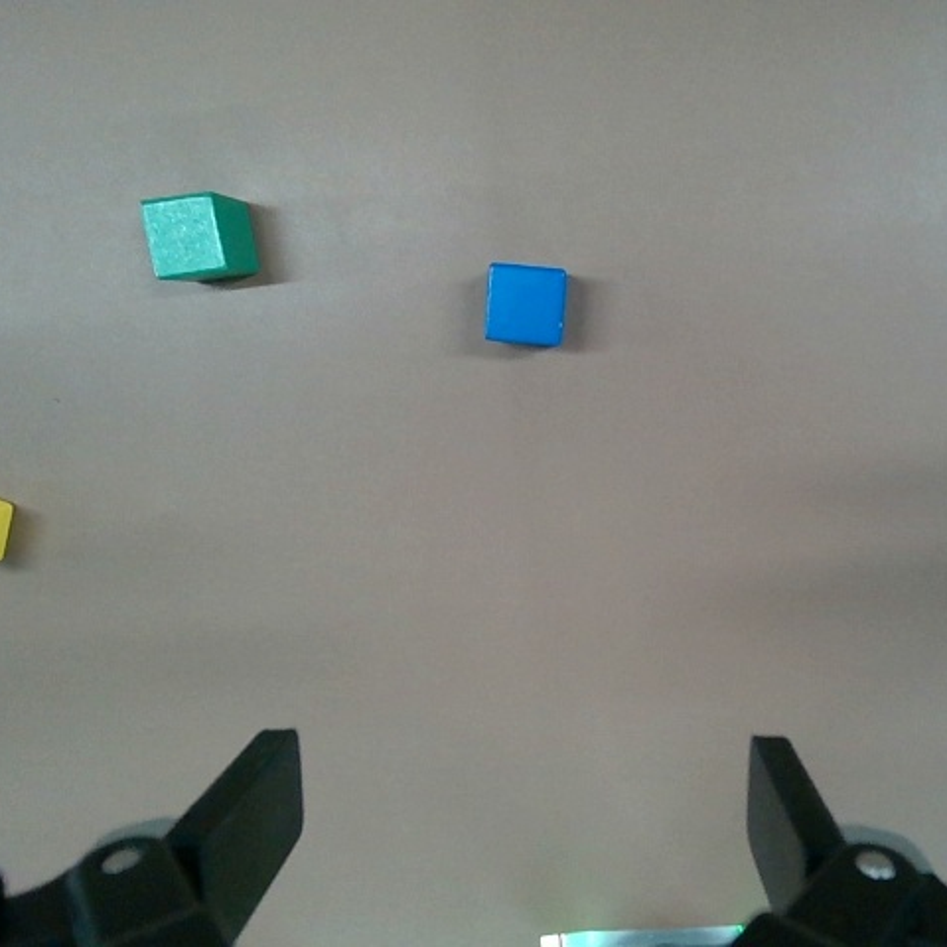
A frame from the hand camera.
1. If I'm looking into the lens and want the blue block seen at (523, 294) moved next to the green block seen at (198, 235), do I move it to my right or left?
right
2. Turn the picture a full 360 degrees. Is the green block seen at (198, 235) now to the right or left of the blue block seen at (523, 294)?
left
